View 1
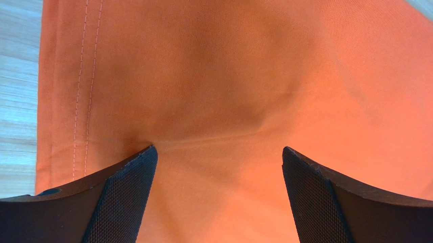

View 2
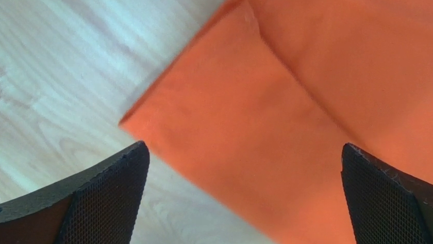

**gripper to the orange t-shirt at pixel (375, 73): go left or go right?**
Right

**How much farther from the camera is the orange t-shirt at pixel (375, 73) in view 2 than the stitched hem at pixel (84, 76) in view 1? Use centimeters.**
14.6 cm

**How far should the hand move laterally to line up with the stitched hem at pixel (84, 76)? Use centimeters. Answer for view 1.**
Left: 7.3 cm

